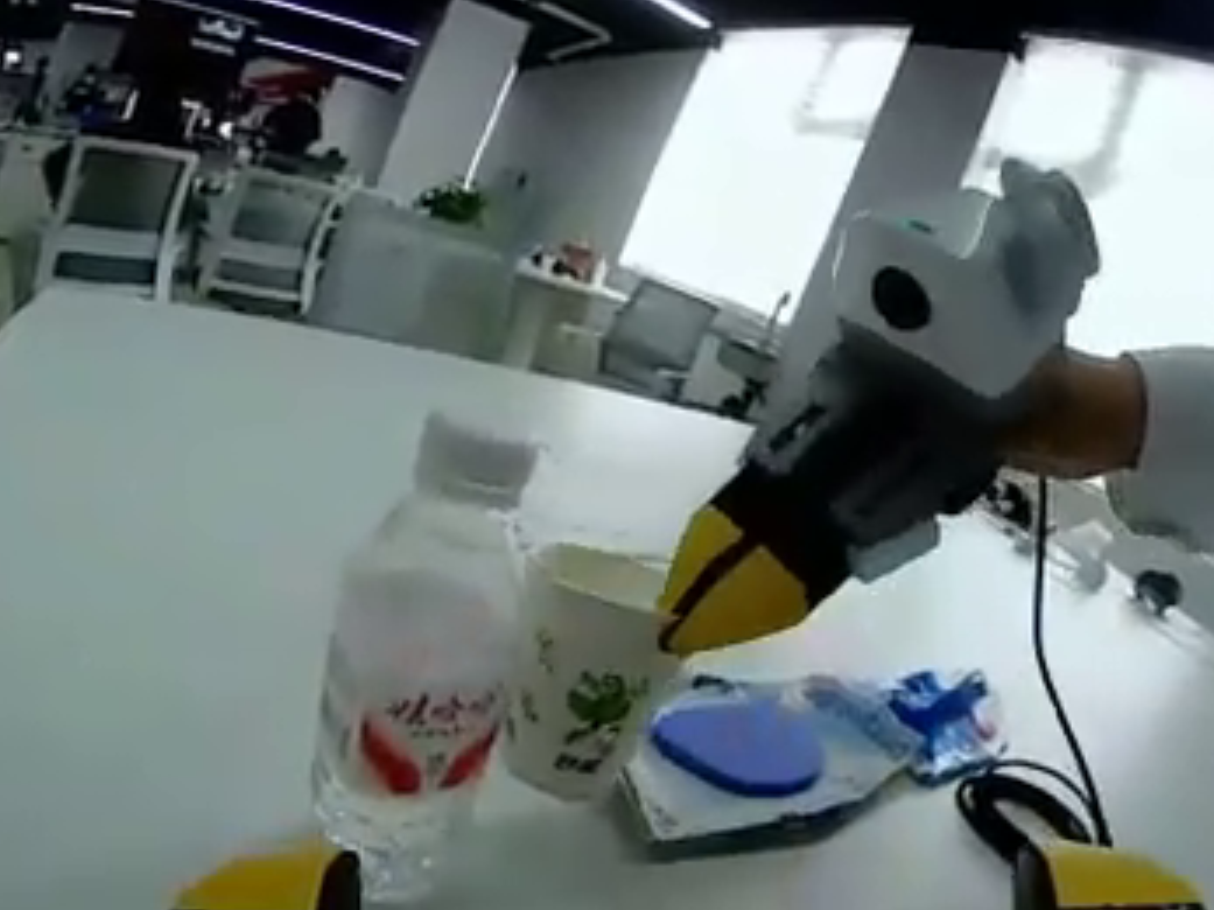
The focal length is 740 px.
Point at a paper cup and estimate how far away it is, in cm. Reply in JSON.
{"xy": [586, 673], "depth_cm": 24.3}
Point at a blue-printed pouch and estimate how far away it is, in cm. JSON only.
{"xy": [753, 750], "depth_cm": 39.7}
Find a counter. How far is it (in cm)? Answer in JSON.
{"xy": [71, 540], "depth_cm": 31.4}
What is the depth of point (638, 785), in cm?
33.2
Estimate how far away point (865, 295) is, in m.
0.232
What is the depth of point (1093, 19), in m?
2.281
